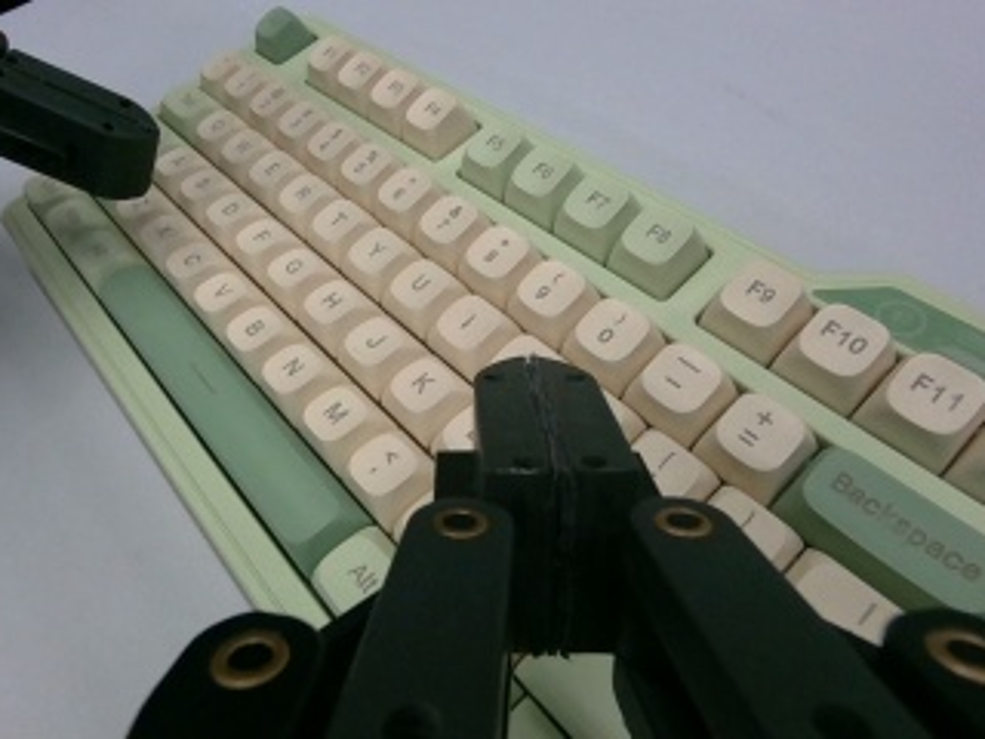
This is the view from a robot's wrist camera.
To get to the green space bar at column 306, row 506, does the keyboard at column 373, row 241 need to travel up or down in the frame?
down
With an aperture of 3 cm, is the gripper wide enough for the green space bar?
yes
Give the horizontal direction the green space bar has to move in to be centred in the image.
right
